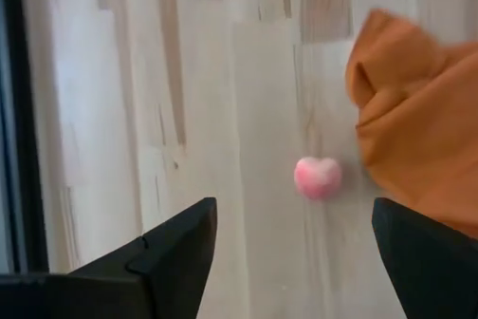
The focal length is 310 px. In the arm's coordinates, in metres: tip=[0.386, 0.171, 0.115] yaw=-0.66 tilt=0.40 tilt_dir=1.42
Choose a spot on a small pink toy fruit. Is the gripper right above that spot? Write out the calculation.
Small pink toy fruit: at (319, 173)
Spot straight below the gripper: (318, 187)
Error right in the picture ≈ 0.001 m
Error up in the picture ≈ 0.011 m
Picture right, in the arm's axes = (cos(yaw), sin(yaw)) = (cos(-0.66), sin(-0.66)) = (0.790, -0.613)
Picture up, in the arm's axes = (-sin(yaw), cos(yaw)) = (0.613, 0.790)
Move = error right × picture right + error up × picture up = 0.001 × (0.790, -0.613) + 0.011 × (0.613, 0.790) = (0.008, 0.008) m
Target = tip + move = (0.386, 0.171) + (0.008, 0.008) = (0.394, 0.179) m
Length of the move = √(0.008² + 0.008²) = 0.011 m
Lined up (within 0.02 m)? 0.011 < 0.02, so yes
